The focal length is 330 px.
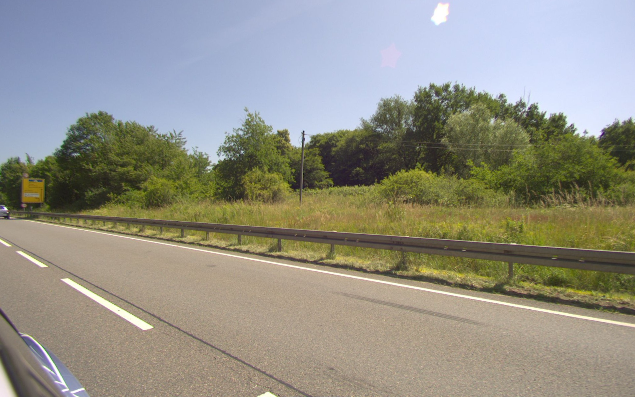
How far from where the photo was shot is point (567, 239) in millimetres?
7608

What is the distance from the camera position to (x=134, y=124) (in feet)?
139

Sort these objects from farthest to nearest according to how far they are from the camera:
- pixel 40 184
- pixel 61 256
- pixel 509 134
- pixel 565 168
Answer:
pixel 40 184 > pixel 509 134 > pixel 565 168 > pixel 61 256

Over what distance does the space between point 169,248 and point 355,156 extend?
41.2m

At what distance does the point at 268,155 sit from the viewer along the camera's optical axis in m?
30.1

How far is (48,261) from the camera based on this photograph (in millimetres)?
8416

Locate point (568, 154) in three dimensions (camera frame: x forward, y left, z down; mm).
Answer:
(25825, -20007, -3257)

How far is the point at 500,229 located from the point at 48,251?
13.5 m

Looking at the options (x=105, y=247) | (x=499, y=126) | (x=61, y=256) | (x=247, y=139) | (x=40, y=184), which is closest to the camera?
(x=61, y=256)

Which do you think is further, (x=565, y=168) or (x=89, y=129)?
(x=89, y=129)

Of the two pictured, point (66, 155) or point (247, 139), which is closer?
point (247, 139)

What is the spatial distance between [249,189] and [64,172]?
34.5m

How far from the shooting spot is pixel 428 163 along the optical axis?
44.2 m

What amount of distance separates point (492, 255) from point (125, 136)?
44406mm

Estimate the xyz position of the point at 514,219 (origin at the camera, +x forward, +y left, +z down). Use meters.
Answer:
(9.47, -5.81, 0.62)

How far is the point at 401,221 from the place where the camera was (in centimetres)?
1102

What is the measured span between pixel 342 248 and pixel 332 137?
154 feet

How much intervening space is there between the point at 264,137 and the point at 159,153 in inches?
576

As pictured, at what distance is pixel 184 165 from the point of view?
110 ft

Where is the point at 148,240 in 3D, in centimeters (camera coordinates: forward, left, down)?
(1291, 642, 164)

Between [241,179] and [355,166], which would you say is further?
[355,166]

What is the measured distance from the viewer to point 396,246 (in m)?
6.82

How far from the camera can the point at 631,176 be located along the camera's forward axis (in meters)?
25.4
